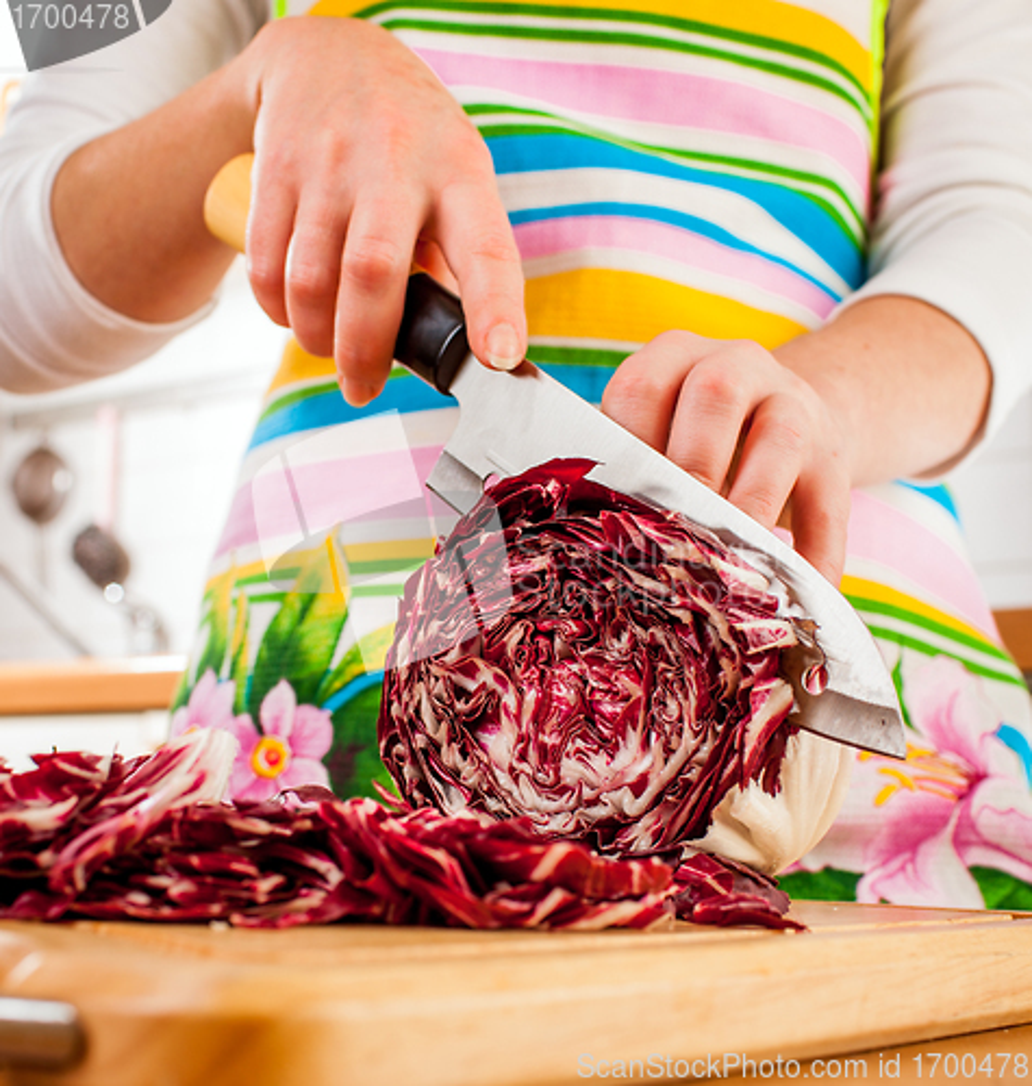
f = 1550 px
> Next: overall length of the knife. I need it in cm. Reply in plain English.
Roughly 28.6 centimeters at its longest.
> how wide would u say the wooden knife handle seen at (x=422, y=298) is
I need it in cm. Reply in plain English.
Close to 3.2 centimeters.
